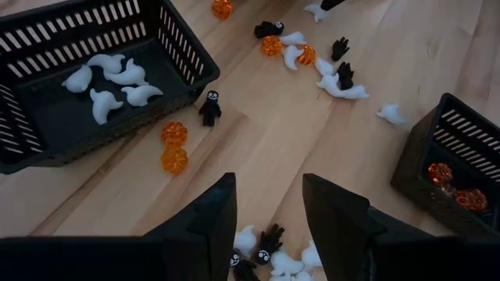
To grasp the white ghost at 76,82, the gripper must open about 17 mm.
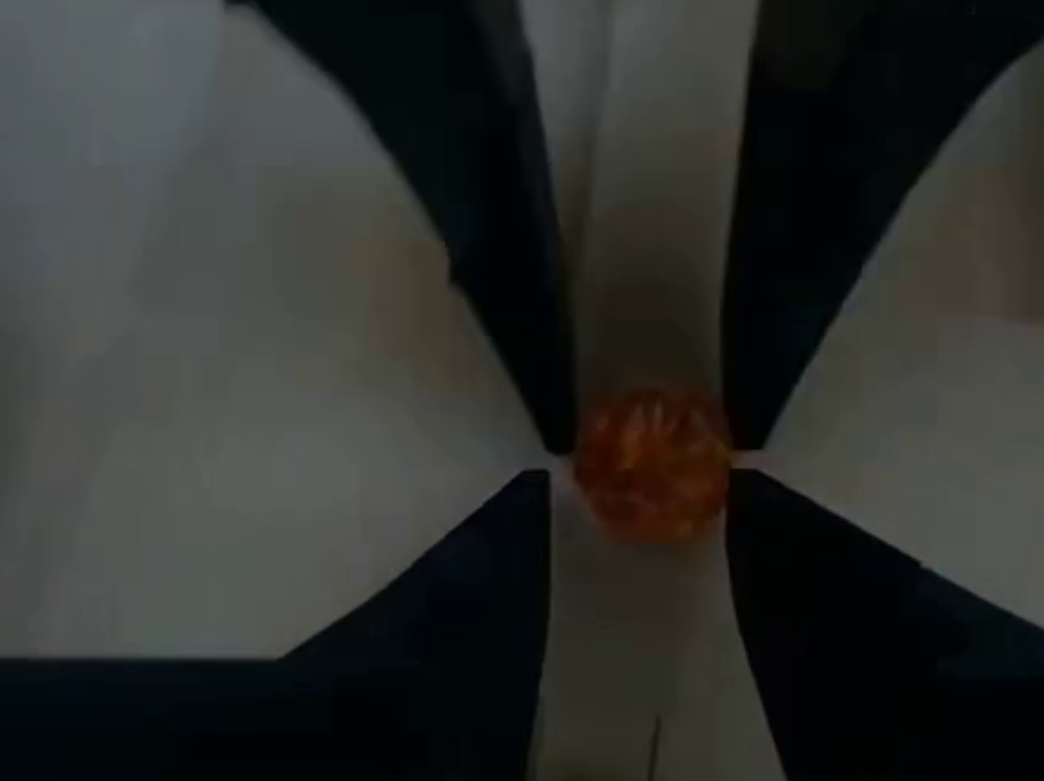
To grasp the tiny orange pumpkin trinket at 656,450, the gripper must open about 21 mm.
